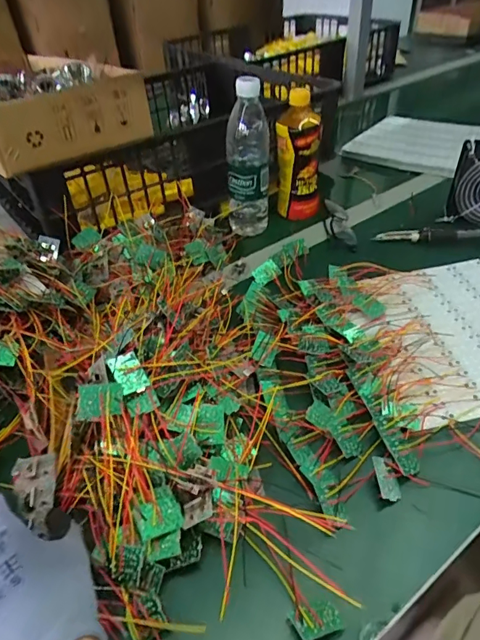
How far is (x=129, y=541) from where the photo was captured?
36.4cm

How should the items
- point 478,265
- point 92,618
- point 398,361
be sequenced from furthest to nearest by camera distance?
point 478,265 → point 398,361 → point 92,618

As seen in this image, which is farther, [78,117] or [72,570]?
[78,117]

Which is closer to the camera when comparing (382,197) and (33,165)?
(33,165)

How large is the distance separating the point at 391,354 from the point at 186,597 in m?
0.32

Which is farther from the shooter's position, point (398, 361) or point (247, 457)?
point (398, 361)

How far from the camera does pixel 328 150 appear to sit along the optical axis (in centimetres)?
94.1

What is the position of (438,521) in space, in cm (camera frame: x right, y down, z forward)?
(17.2, 17.5, 40.1)

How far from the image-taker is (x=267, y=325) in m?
0.56

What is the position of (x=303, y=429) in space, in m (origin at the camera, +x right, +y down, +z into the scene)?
(0.062, 0.108, 0.455)

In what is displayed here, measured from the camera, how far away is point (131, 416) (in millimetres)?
388

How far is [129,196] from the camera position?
0.69 meters

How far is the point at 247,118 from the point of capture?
67.1 centimetres

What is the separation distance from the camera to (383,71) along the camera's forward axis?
1.34m

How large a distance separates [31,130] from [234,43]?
3.537 feet

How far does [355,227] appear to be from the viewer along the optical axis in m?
0.73

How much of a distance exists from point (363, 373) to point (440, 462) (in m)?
0.12

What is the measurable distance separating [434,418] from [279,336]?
17.8cm

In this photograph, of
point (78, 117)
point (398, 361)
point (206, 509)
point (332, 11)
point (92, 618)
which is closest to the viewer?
point (92, 618)

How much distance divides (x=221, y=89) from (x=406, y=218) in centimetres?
56.5

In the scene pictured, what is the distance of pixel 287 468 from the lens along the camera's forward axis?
1.395 feet

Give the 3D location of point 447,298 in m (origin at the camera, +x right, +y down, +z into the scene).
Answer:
(0.273, -0.029, 0.608)

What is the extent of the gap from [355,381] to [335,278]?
17.3 cm
